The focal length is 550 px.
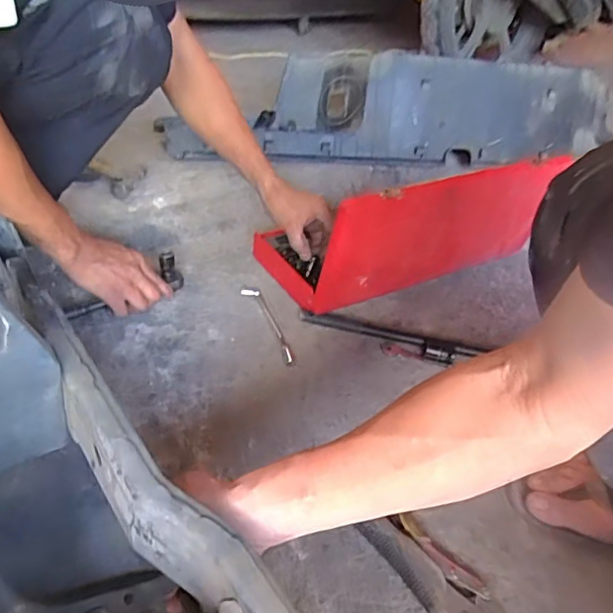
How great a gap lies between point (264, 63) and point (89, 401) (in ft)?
5.157

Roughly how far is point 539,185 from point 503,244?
0.119 m

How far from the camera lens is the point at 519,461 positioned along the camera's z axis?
0.371 metres

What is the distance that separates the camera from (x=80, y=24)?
61.0cm

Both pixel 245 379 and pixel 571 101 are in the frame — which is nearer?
pixel 245 379

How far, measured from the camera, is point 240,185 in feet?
3.448

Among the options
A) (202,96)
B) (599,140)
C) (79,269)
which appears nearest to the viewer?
(79,269)

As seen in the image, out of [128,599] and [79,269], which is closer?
[128,599]

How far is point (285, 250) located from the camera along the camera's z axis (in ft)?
2.931

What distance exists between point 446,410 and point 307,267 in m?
0.495

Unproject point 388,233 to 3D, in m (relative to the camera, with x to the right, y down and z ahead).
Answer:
(0.112, -0.100, 0.773)

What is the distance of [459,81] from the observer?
123.4 centimetres

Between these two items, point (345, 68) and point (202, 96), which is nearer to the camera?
point (202, 96)

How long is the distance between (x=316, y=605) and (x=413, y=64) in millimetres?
1058

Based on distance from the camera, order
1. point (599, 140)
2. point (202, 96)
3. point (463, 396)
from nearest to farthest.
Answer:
point (463, 396), point (202, 96), point (599, 140)

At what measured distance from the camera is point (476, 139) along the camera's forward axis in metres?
1.268

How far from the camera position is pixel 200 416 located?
650 mm

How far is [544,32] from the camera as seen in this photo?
1.719 metres

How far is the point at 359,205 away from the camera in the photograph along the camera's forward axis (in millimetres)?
702

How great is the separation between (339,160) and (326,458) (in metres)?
0.868

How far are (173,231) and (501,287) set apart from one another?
557 mm

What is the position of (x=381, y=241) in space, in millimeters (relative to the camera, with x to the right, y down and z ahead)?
(103, -90, 774)

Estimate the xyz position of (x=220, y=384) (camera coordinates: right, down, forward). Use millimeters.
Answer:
(-109, 99, 692)
